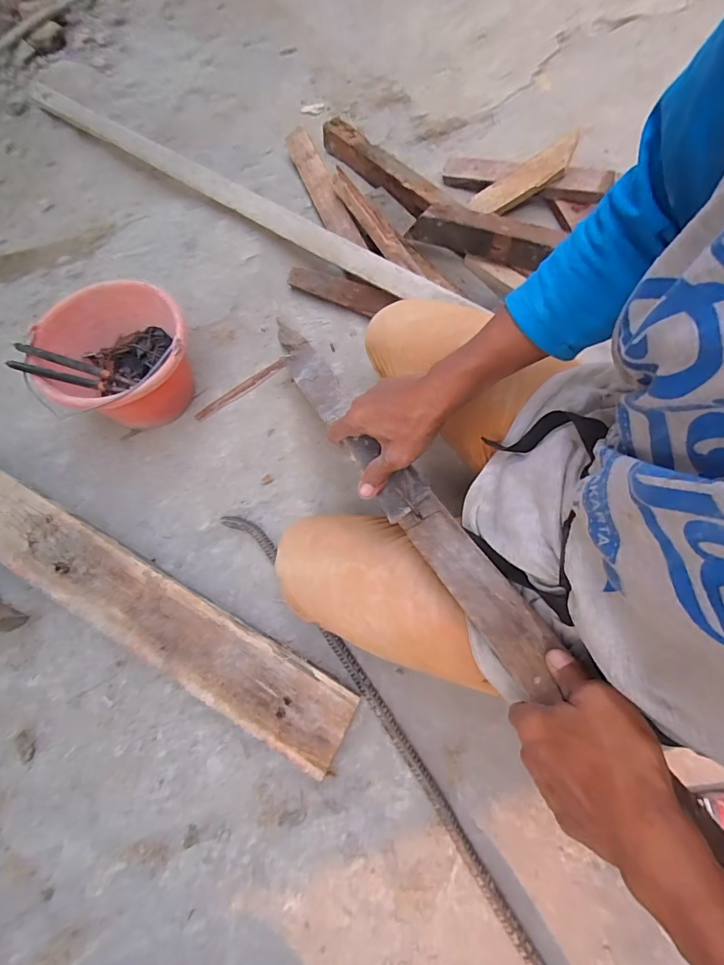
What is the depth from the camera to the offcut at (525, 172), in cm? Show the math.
Edges: (473, 209), (579, 133)
Physical span across the view ≈ 26.1 cm
Span in pixels = √((579 − 473)² + (209 − 133)²) = 130 px
Focal length ≈ 450 px
Depth = focal length × physical span / span in pixels = 450 × 26.1 / 130 = 90.3 cm
